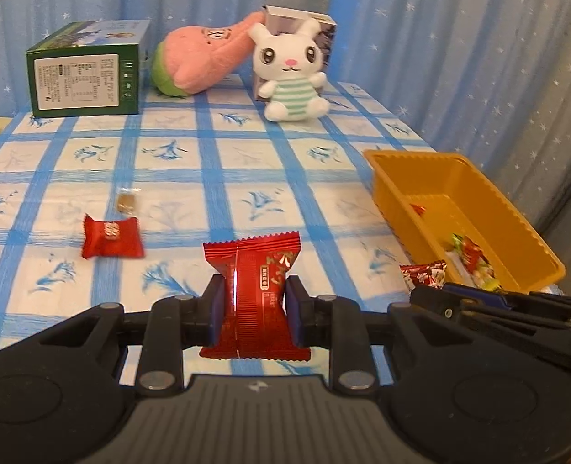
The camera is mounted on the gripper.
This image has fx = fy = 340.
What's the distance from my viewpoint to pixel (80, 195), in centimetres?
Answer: Approx. 36.4 centimetres
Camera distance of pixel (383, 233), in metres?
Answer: Approx. 0.432 metres
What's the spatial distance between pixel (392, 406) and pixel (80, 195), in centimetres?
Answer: Approx. 41.7 centimetres
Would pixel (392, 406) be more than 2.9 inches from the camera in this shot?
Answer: No
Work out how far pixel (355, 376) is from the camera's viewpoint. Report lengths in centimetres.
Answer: Approx. 6.5 centimetres
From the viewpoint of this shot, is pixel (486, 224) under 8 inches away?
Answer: No
